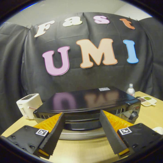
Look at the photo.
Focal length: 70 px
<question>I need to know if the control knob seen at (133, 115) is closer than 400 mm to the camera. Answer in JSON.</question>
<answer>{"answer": true}</answer>
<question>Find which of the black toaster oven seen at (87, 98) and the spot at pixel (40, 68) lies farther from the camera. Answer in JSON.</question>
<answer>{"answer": "spot at pixel (40, 68)"}</answer>
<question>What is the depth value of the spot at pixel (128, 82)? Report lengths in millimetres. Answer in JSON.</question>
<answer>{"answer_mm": 672}</answer>
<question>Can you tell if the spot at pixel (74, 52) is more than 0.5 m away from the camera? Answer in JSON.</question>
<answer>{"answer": true}</answer>
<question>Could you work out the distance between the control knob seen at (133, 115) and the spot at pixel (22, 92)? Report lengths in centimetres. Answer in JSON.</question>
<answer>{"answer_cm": 106.5}</answer>
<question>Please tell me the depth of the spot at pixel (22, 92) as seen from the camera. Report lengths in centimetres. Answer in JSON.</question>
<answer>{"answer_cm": 71.2}</answer>
